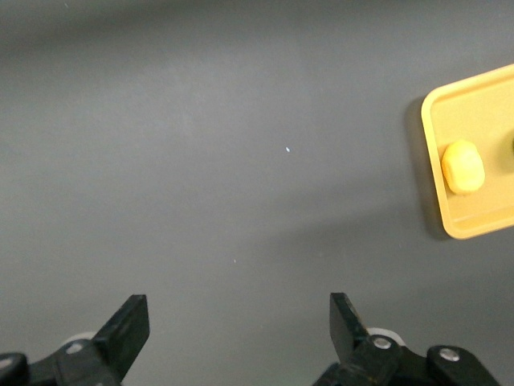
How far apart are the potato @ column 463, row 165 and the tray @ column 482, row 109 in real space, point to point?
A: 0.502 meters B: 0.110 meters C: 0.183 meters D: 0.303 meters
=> B
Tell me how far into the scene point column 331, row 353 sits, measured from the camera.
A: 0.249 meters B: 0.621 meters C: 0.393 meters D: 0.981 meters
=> B
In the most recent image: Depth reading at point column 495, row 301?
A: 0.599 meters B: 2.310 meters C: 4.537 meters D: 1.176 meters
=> A
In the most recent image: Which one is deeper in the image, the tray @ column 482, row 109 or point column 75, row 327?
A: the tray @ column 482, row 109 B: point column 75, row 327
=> B
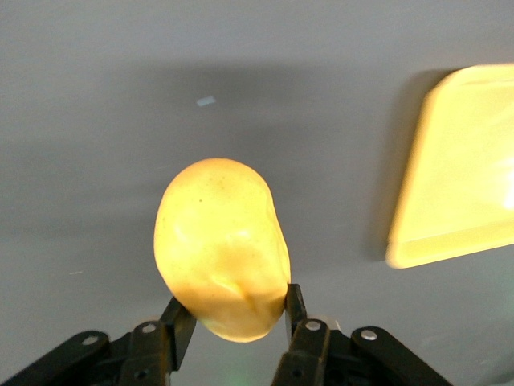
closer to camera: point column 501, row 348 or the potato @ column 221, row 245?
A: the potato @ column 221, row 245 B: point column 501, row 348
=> A
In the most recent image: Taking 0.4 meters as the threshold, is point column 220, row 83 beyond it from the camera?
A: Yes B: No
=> B
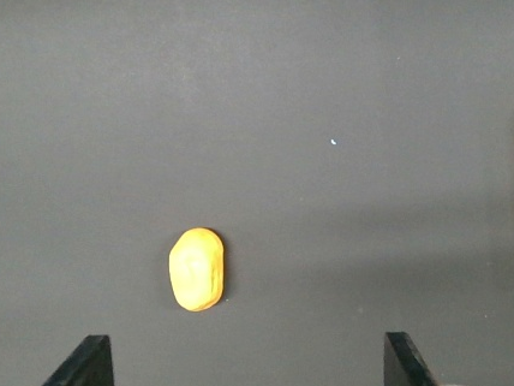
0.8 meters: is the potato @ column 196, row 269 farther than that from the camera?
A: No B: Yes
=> A
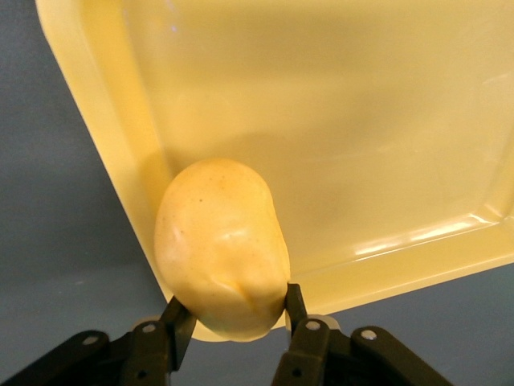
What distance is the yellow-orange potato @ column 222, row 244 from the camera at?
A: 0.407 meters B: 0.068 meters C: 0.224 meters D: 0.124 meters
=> D
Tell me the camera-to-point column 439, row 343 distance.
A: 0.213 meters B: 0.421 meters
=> B
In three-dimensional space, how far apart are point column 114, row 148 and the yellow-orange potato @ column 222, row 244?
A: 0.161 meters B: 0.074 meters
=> B
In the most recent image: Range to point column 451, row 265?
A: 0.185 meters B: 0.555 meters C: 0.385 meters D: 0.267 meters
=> D
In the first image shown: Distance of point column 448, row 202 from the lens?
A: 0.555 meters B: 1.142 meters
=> A
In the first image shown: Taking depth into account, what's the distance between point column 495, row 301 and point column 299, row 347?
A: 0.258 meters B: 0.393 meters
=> B
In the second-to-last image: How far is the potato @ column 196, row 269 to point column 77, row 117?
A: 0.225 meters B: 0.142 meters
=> A
